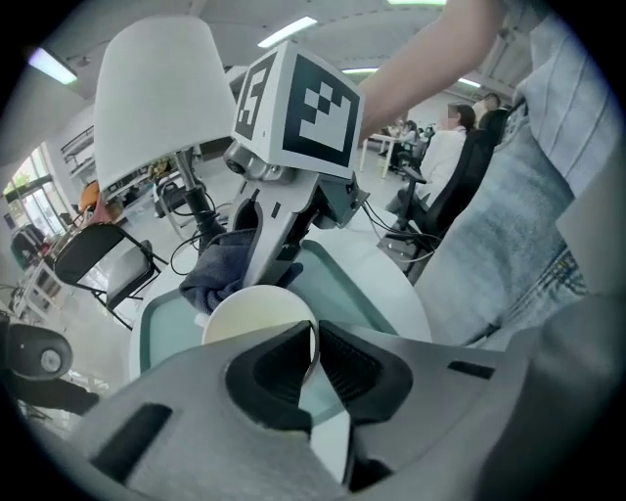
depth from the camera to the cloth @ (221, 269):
0.116 meters
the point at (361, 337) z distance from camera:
0.075 meters
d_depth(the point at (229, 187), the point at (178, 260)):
2.042 meters
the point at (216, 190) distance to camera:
2.252 meters
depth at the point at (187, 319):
0.170 meters
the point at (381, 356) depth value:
0.051 meters
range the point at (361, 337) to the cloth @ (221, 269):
0.119 meters
